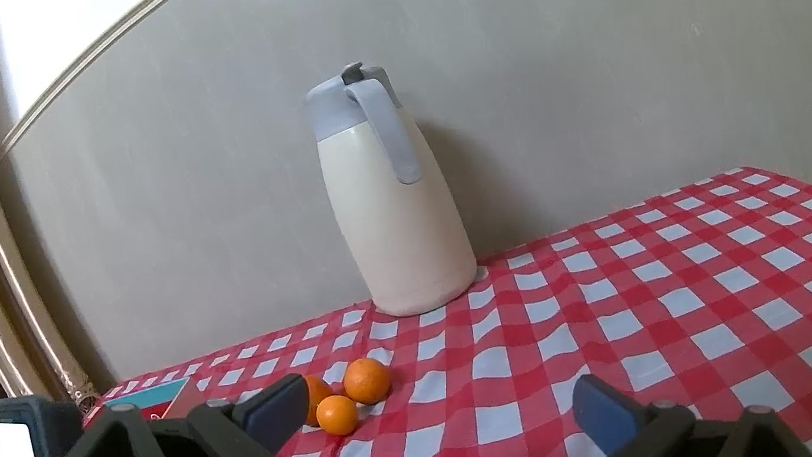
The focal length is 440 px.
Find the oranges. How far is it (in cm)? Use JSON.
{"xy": [368, 380], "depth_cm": 34.4}
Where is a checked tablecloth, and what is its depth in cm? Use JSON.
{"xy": [719, 300], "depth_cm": 29.6}
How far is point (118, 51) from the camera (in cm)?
48.3
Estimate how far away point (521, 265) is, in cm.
48.7
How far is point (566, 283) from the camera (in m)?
0.413
